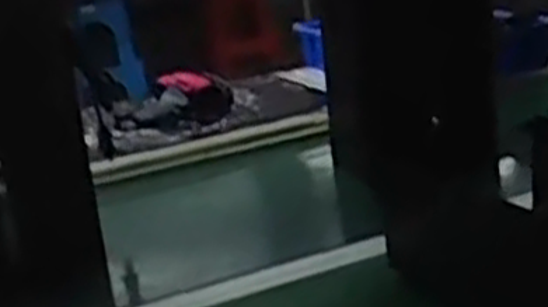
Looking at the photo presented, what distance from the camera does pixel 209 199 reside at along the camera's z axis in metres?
1.478

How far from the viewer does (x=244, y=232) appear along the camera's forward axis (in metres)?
1.504

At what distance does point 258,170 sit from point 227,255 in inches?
5.34

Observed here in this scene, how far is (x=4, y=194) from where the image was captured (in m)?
1.129

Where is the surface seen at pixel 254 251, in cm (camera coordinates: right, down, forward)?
(-2.8, 14.1, 151.0)

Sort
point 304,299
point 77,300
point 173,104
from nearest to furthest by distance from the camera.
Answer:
point 304,299 < point 77,300 < point 173,104

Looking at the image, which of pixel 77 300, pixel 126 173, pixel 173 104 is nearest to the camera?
pixel 77 300

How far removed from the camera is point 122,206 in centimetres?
147.0

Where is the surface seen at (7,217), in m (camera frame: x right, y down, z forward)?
(-0.285, 0.069, 1.134)

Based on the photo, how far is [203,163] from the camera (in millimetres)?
1462

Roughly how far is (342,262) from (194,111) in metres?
0.661

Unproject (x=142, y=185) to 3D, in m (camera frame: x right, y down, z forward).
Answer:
(-0.183, 0.045, 1.468)

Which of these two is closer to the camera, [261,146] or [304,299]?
[304,299]

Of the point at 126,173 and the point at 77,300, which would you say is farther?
the point at 126,173

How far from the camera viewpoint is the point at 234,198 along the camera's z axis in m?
1.485

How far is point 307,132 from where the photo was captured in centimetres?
146.4

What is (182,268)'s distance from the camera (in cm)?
149.9

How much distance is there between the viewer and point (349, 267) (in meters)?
1.021

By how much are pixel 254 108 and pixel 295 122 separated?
18.4 cm

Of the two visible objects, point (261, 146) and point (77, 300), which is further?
point (261, 146)

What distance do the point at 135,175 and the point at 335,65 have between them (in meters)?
0.328

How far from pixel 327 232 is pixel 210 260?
178 millimetres
